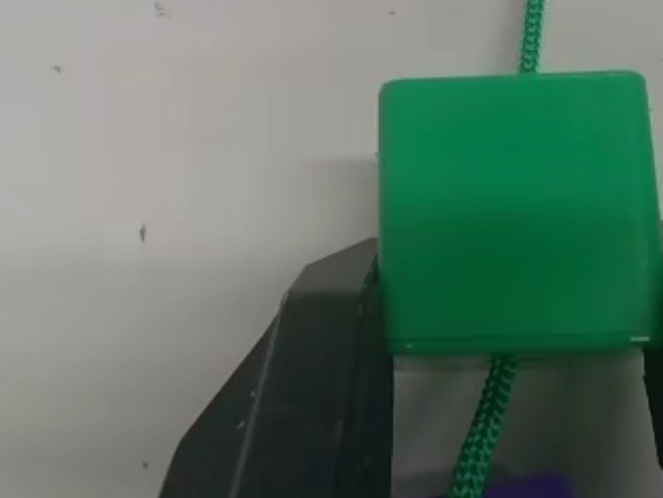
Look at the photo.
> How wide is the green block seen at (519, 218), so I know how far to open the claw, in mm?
around 28 mm
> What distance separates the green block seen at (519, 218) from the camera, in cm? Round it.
around 8 cm
